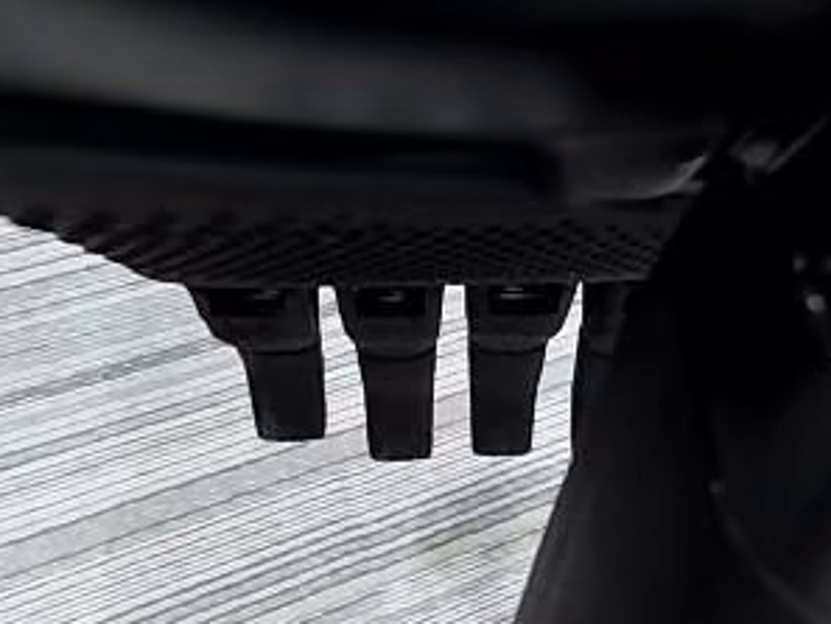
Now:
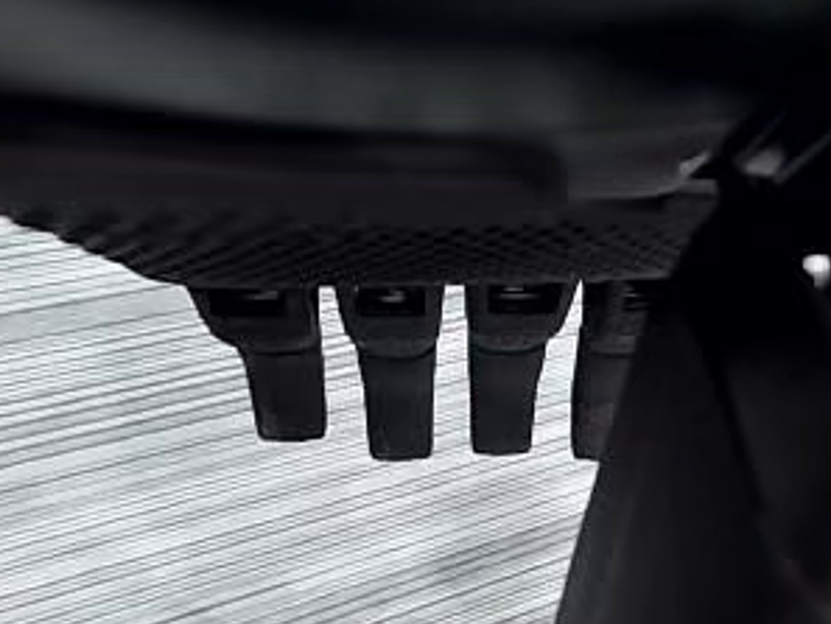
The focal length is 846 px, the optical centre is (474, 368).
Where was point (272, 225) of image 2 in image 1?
on the gripper
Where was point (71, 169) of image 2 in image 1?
on the gripper
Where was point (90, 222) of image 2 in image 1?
on the gripper
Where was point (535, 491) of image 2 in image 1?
out of view
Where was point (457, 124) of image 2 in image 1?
on the gripper
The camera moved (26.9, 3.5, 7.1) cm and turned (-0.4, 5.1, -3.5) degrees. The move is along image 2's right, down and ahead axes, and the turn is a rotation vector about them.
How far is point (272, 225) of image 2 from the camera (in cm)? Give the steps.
Same point in image 1: it moves with the camera, so can't triangulate
Depth ≈ 7.3 cm
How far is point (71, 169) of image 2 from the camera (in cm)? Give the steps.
Same point in image 1: it moves with the camera, so can't triangulate
Depth ≈ 6.2 cm
